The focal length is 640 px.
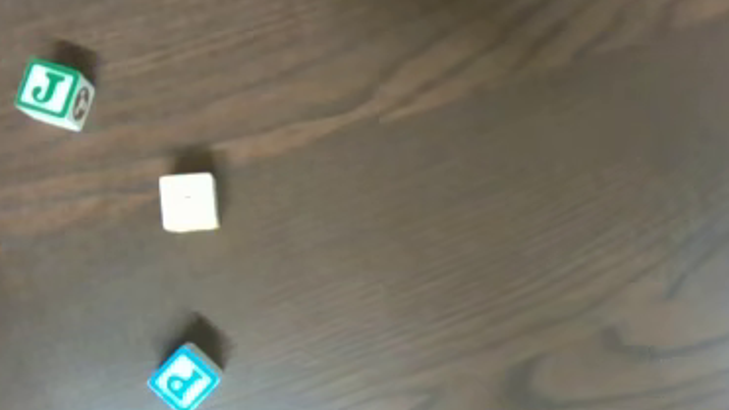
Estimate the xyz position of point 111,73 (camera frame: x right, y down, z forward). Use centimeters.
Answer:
(-15.8, -8.2, 40.8)

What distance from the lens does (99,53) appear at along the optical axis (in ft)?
1.340

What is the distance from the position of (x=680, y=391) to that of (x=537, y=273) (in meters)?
0.134

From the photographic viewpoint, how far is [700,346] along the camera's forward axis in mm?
439

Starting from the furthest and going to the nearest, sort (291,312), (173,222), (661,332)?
(661,332), (291,312), (173,222)

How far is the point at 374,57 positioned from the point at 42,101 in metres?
0.204

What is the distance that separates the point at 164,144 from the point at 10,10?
12.3 centimetres

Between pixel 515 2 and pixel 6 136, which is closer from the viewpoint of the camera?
pixel 6 136

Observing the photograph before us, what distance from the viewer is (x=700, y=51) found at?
1.526 feet

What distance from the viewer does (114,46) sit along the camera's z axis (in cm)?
41.0

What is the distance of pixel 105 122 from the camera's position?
404mm

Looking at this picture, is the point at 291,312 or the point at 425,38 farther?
the point at 425,38

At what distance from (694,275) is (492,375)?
0.539 feet

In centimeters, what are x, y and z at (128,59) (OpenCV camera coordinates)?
(-14.8, -9.1, 41.0)

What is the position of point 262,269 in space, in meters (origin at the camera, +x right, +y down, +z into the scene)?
(-0.065, 0.042, 0.405)

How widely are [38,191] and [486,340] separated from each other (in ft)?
0.979

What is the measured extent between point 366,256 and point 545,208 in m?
0.127

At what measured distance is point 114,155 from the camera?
1.318 ft

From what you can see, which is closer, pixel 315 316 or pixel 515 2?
pixel 315 316

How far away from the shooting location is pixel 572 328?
42.8 centimetres

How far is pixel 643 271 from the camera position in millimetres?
439

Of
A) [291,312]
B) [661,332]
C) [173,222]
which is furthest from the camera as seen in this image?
[661,332]

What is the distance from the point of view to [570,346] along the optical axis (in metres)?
0.426
